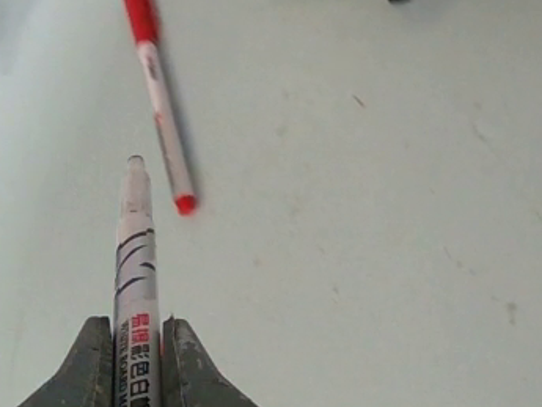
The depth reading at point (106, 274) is 35.2 cm.
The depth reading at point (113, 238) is 35.5 cm.
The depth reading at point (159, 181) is 35.2 cm.
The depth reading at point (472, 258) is 27.7 cm.
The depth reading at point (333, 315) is 29.4 cm.
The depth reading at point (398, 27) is 31.4 cm.
